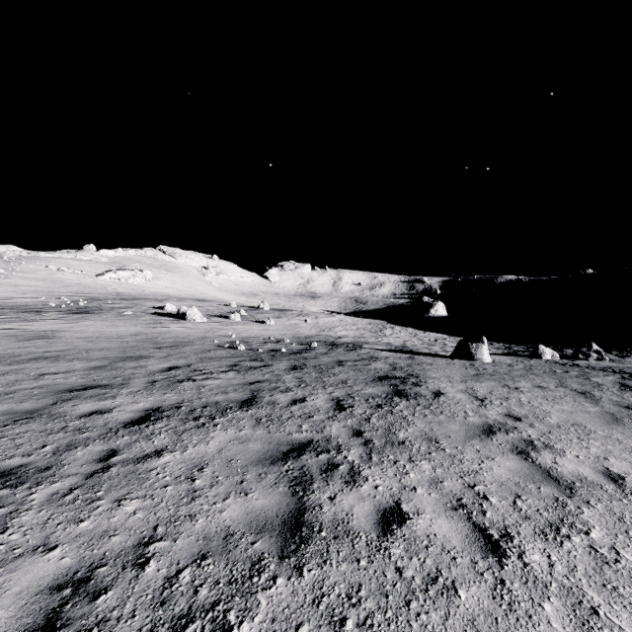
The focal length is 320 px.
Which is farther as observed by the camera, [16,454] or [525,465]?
[525,465]

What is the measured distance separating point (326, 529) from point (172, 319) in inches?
1025

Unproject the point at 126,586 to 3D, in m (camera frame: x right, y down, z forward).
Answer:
(-1.62, 2.31, 2.70)

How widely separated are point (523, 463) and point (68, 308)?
33181mm

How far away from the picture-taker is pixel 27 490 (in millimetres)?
3848

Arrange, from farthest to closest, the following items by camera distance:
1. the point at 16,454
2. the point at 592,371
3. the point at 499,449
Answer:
the point at 592,371, the point at 499,449, the point at 16,454

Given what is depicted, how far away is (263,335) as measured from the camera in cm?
2169

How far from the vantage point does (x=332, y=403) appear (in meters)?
7.64

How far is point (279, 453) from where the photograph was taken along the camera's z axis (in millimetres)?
5098

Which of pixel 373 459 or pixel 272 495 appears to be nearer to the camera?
pixel 272 495

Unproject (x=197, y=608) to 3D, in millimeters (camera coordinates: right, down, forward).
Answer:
(-961, 2365, 2553)

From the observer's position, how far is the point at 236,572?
291 cm

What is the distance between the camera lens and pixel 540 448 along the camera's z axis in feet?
19.4

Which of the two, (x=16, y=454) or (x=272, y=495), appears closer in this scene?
(x=272, y=495)

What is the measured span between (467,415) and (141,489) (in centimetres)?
667

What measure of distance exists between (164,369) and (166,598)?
8.26m

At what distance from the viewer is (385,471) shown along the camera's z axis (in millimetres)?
4770

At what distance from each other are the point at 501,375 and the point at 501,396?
128 inches

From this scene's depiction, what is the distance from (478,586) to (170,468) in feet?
12.8

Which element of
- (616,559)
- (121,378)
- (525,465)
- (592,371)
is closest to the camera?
(616,559)

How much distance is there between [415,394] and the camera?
8.75 m

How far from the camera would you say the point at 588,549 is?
3.49 metres

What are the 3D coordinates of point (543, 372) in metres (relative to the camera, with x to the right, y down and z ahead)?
(9.41, 2.35, 13.07)
